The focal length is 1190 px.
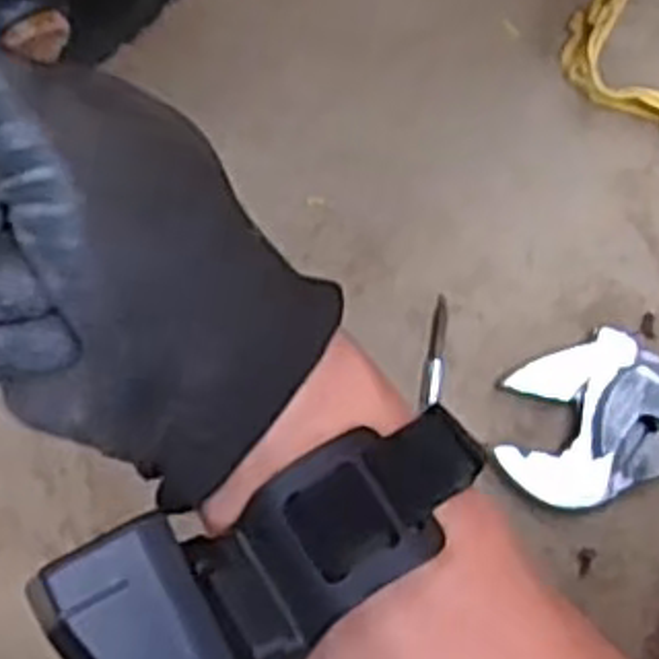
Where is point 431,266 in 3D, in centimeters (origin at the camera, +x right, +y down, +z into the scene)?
(5.6, -3.5, 65.1)

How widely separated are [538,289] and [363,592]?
0.406 meters

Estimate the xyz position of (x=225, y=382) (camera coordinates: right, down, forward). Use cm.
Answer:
(-2.5, 1.2, 28.9)

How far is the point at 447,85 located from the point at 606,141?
9.5 centimetres

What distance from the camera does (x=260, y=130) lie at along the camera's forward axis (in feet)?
2.166

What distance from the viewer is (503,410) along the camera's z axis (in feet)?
2.119

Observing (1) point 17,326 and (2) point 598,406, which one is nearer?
(1) point 17,326

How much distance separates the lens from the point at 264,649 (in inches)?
10.79

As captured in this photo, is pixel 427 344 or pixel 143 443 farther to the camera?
pixel 427 344

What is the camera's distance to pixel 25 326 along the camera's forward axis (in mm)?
291

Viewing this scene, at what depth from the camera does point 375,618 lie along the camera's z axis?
10.74 inches

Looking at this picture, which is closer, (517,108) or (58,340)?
(58,340)

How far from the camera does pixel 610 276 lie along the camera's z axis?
0.652 metres

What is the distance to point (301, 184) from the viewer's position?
2.162 feet

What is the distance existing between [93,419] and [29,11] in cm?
11.8

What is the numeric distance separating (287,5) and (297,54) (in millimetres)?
29

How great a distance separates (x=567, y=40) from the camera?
65.3cm

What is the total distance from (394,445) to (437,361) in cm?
35.9

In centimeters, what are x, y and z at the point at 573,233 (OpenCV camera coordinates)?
(13.6, -5.3, 65.5)

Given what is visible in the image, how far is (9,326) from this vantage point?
0.293 metres
